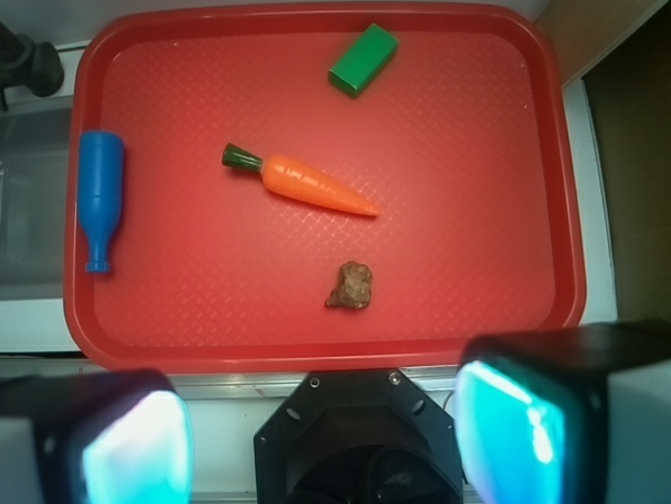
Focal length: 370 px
Question: Find the smooth plastic blue bottle. Give the pixel, then the depth in centimeters. Don't guess: give "n/a" if it isn't shown.
Answer: 99,196, 28 cm

Question: Is a glossy carrot in the frame?
Answer: Yep

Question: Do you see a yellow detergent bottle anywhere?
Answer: Nope

Question: So how far away from us is the pebble-textured red tray @ 456,266 in this picture, in centimeters? Round it. Digits only. Don't guess: give "n/a" if it isn't shown.
Answer: 31

